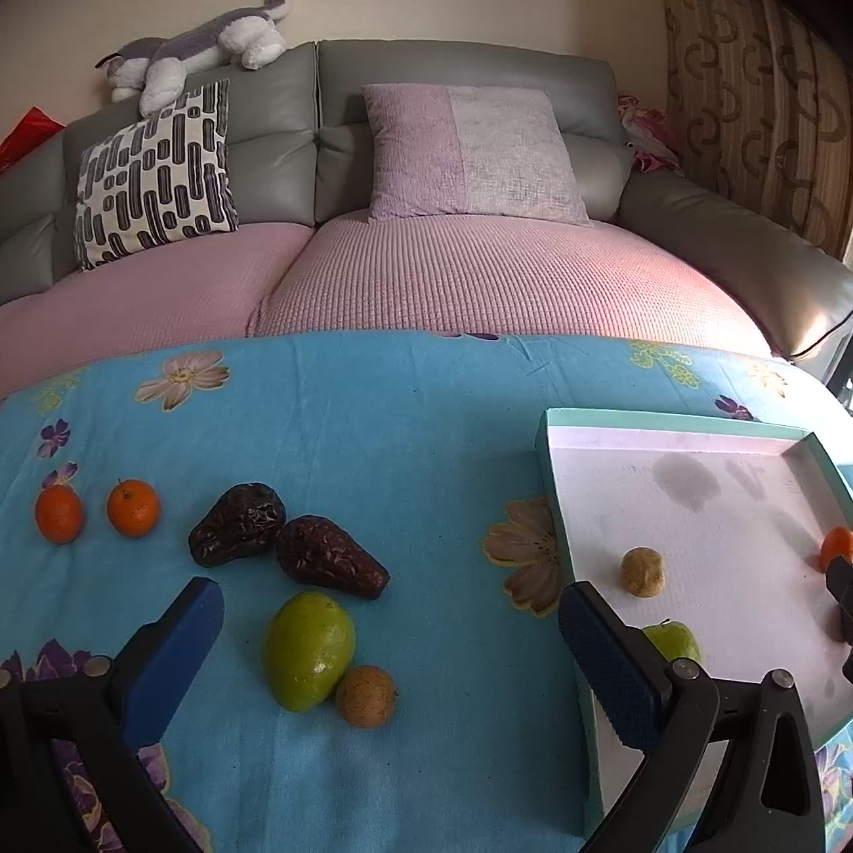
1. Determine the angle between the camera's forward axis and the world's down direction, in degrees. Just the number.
46
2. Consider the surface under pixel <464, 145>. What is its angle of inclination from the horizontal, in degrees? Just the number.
47
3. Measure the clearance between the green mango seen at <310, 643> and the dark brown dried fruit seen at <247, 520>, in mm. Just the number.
42
